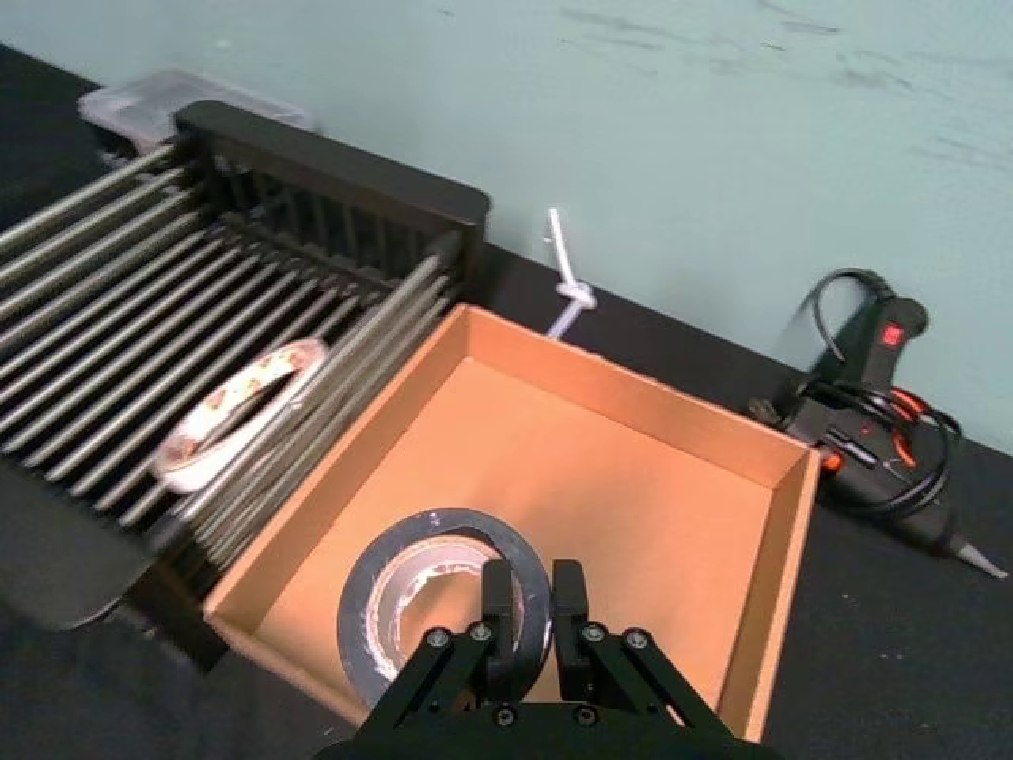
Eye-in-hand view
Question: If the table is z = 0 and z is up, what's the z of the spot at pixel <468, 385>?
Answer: 0.0 cm

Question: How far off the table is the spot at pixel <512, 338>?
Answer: 3.1 cm

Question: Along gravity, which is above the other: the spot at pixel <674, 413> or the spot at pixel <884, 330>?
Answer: the spot at pixel <884, 330>

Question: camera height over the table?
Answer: 27.6 cm

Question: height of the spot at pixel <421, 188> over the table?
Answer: 8.9 cm

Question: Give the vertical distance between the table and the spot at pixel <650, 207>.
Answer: 6.6 cm

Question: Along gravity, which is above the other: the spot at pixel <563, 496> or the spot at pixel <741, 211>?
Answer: the spot at pixel <741, 211>

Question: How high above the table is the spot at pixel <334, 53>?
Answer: 9.7 cm

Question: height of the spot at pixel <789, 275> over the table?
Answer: 5.5 cm

